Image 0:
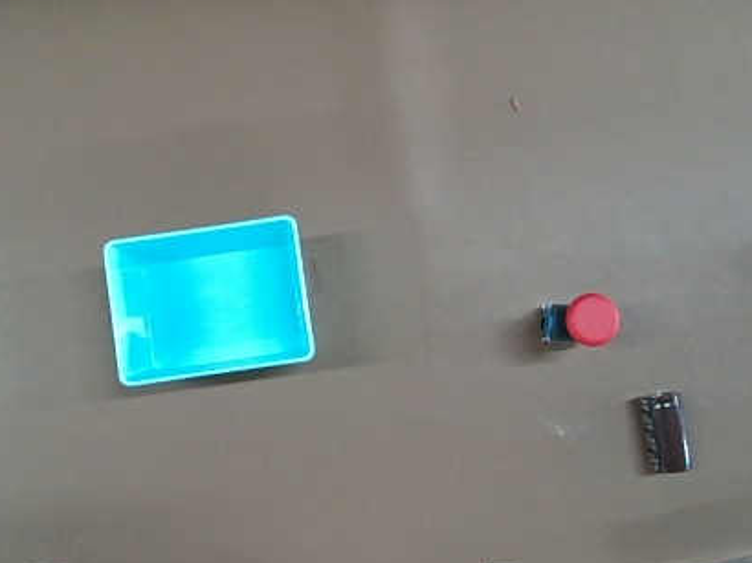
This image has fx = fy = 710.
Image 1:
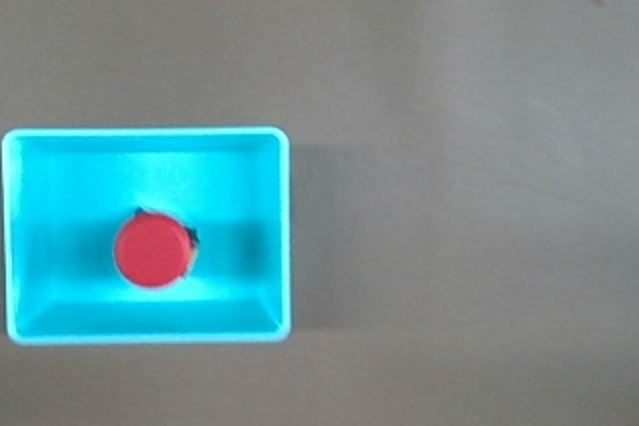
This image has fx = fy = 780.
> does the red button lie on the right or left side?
left
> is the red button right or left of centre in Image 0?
right
